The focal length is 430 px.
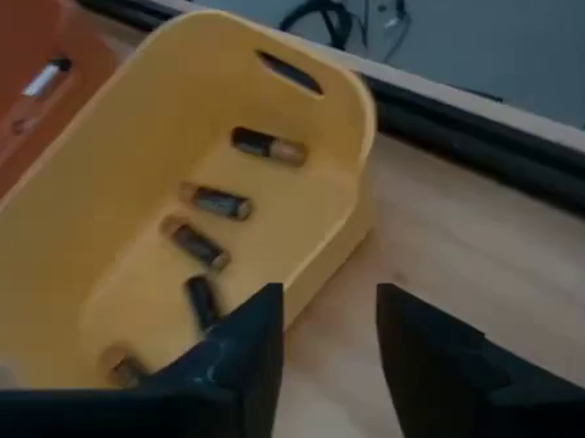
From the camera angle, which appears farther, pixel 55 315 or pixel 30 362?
pixel 55 315

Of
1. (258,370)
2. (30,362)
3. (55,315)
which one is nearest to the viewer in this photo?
(258,370)

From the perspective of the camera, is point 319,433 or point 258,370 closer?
point 258,370

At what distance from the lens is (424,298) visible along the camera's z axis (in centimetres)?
19.6

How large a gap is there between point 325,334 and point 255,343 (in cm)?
13.9

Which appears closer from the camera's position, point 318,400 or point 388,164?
point 318,400

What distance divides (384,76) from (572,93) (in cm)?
103.9

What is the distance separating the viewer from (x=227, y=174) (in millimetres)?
262

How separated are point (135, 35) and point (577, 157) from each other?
1.054 feet

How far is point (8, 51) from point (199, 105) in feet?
0.767

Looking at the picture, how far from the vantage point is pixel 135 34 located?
34.5 cm

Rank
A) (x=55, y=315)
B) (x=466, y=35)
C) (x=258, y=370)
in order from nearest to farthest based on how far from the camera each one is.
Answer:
(x=258, y=370) < (x=55, y=315) < (x=466, y=35)

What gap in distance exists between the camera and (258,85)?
228 millimetres

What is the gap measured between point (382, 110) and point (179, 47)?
0.112m

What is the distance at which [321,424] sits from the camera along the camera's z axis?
19.0 cm

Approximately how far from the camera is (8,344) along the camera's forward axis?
0.687 ft

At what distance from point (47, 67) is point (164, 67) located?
8.87 inches

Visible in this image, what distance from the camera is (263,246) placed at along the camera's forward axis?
0.233 meters

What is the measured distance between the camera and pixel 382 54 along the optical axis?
129.8cm

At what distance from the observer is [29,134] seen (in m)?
0.281

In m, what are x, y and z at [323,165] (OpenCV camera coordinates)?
(0.017, -0.029, 0.234)

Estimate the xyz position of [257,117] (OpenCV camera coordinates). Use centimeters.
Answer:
(-2.1, -6.0, 25.2)

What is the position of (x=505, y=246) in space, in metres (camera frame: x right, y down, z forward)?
(0.097, 0.012, 0.193)
